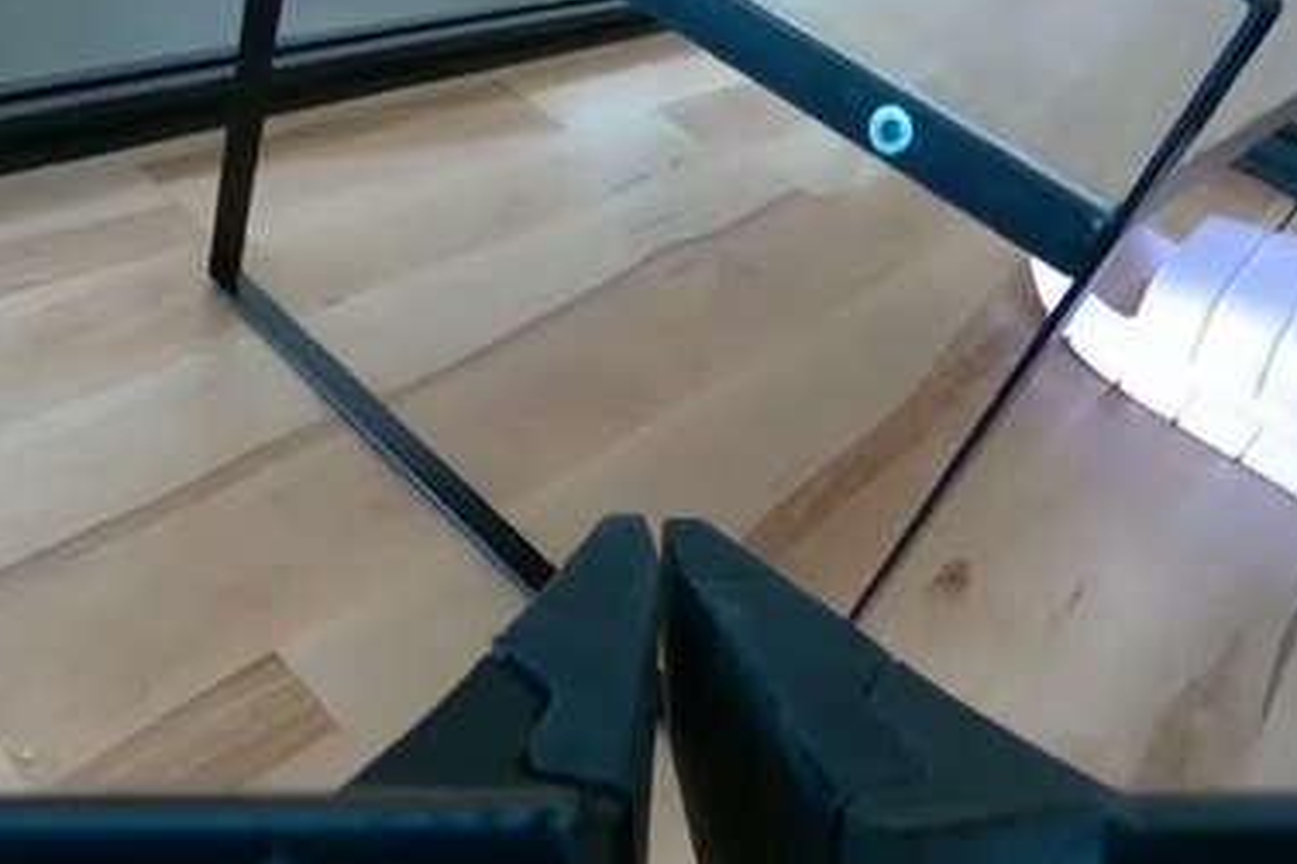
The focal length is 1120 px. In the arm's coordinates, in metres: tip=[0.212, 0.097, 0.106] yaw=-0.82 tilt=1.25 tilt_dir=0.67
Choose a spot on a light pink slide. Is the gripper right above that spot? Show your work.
Light pink slide: pixel (1216, 335)
Where the gripper would land: below the picture
Offset right in the picture ≈ 0.275 m
Offset up in the picture ≈ 0.264 m
Picture right, in the arm's axes = (cos(yaw), sin(yaw)) = (cos(-0.82), sin(-0.82)) = (0.682, -0.731)
Picture up, in the arm's axes = (-sin(yaw), cos(yaw)) = (0.731, 0.682)
Move = offset right × picture right + offset up × picture up = 0.275 × (0.682, -0.731) + 0.264 × (0.731, 0.682) = (0.381, -0.021) m
Target = tip + move = (0.212, 0.097) + (0.381, -0.021) = (0.593, 0.076) m
Distance to move = √(0.381² + (-0.021)²) = 0.382 m
Lined up (within 0.02 m)? 0.382 ≥ 0.02, so no
